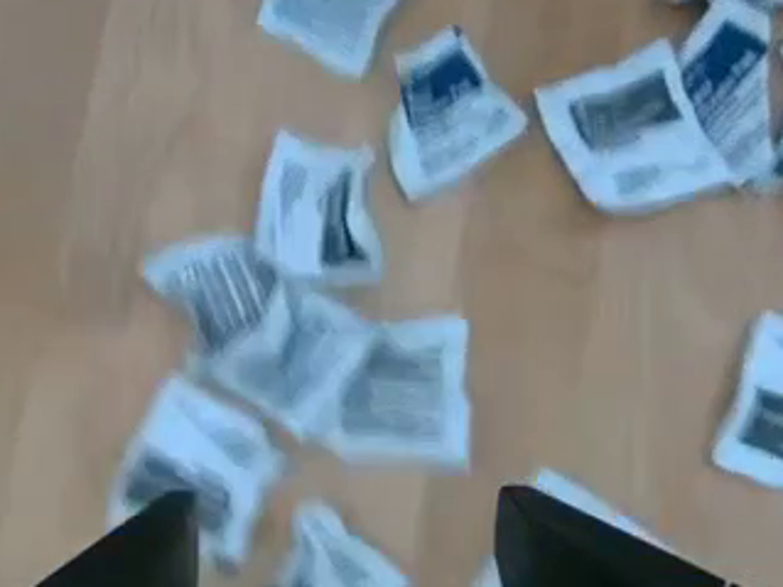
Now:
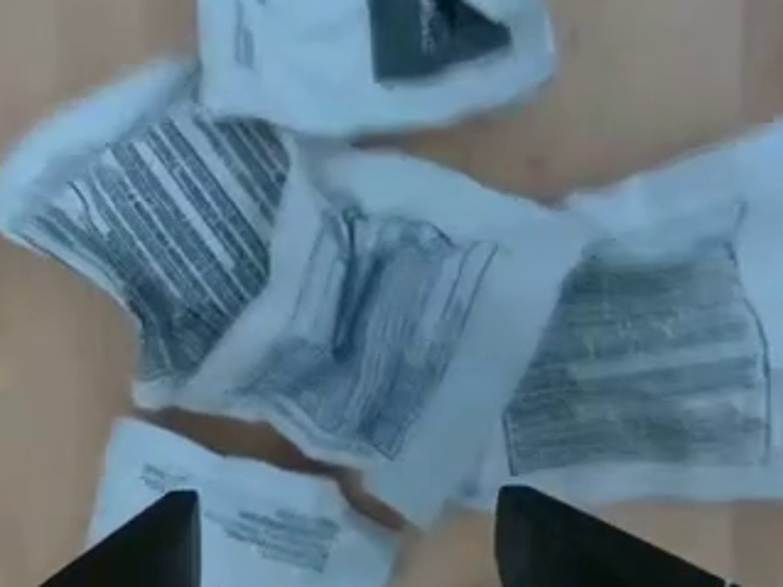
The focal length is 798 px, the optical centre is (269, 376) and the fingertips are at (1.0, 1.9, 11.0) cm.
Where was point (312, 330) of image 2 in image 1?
[272, 351]
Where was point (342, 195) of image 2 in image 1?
[296, 299]
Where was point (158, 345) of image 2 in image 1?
[204, 340]
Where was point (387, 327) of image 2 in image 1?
[302, 356]
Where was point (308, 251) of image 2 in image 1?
[278, 316]
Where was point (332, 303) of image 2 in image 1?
[283, 342]
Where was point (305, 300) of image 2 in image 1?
[273, 339]
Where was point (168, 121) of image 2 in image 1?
[234, 255]
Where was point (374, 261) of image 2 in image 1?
[303, 328]
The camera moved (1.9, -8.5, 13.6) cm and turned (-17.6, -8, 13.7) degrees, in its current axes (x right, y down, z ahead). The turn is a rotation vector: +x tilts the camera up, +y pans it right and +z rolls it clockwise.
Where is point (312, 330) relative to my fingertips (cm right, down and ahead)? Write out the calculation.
Same point in image 1: (272, 351)
Lens distortion: small
With the camera's turn undone = (272, 351) rotated by (17.6, 8, -13.7) degrees = (350, 82)
Parallax in y = 82 - 330 = -248 px
Pixels from centre = 82 - 376 = -294 px
Depth = (focal length * move down - pixels from centre * move ahead) / parallax = (798 * (-8.5) - (-294) * 13.6) / (-248) = (-6783 - (-3998.4)) / (-248) = -2784.6 / (-248) = 11.2 cm
Right of the camera = (x - centre x) * depth / focal length = (312 - 269) * 11.2 / 798 = 0.6 cm
Down from the camera = (y - centre y) * depth / focal length = (330 - 376) * 11.2 / 798 = -0.6 cm
From the fingertips = (right, down, depth) - fingertips = (0.6, -0.6, 11.2) - (1.0, 1.9, 11.0) = (-0.4, -2.5, 0.2) cm
Would closing now pinch that exact spot? no
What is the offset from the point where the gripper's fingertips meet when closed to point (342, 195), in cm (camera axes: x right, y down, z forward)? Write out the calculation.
Same point in image 1: (296, 299)
Lens distortion: small
With the camera's turn undone = (296, 299) rotated by (17.6, 8, -13.7) degrees = (363, 16)
Parallax in y = 16 - 195 = -179 px
Pixels from centre = 16 - 376 = -360 px
Depth = (focal length * move down - pixels from centre * move ahead) / parallax = (798 * (-8.5) - (-360) * 13.6) / (-179) = (-6783 - (-4896)) / (-179) = -1887 / (-179) = 10.5 cm
Right of the camera = (x - centre x) * depth / focal length = (342 - 269) * 10.5 / 798 = 1.0 cm
Down from the camera = (y - centre y) * depth / focal length = (195 - 376) * 10.5 / 798 = -2.4 cm
From the fingertips = (right, down, depth) - fingertips = (1.0, -2.4, 10.5) - (1.0, 1.9, 11.0) = (0.0, -4.3, -0.5) cm
Would closing now pinch that exact spot? no
